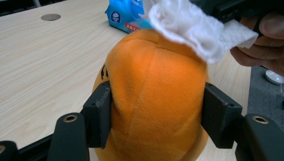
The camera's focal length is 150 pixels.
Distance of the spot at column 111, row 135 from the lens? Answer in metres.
That's 0.086 metres.
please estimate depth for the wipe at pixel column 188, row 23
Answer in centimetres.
Roughly 8.4 centimetres from the viewpoint.
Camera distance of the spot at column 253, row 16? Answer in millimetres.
I'd say 102 millimetres.
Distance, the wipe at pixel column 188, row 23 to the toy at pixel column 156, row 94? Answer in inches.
I get 1.8 inches.
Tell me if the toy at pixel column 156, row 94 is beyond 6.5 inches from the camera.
no
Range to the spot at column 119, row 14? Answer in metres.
The depth is 0.355 metres.
